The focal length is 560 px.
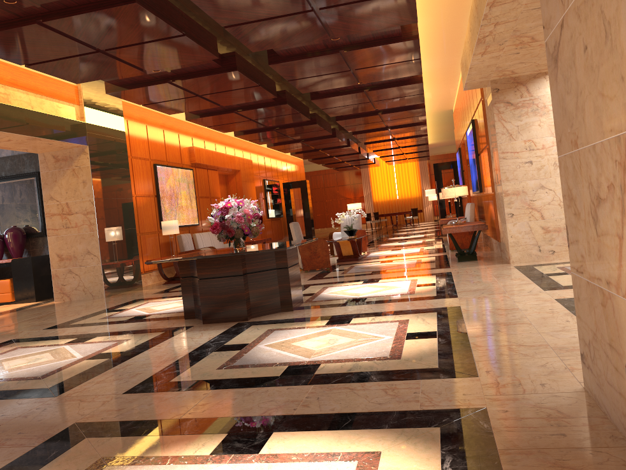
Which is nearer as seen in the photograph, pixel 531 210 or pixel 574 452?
pixel 574 452

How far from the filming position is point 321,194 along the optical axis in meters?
33.9

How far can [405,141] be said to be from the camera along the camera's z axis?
19.8 m

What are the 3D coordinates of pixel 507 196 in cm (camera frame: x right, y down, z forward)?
(286, -57, 832)

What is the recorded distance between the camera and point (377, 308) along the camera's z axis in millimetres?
5945

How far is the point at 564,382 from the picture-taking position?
3.05m

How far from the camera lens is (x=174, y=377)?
4.08 m

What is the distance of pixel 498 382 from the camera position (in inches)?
125

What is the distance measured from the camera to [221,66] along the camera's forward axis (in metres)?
8.23

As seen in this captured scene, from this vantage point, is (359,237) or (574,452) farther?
(359,237)

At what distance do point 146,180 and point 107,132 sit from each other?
1640 mm

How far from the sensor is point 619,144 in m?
1.95

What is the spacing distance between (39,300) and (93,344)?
593 cm

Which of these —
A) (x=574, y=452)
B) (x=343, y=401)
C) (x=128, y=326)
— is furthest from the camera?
(x=128, y=326)

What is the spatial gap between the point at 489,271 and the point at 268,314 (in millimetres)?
3354

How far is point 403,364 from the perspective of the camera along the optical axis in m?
3.74

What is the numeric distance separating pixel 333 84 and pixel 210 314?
525cm

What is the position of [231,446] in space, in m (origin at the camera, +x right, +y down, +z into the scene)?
(-0.38, 0.99, 2.69)

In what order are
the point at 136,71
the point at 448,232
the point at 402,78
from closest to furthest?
the point at 136,71 → the point at 448,232 → the point at 402,78

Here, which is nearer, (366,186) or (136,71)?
(136,71)

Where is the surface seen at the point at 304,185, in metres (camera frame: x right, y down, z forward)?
(-0.34, -1.94, 22.29)

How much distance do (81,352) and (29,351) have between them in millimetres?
806

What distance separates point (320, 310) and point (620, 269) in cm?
427
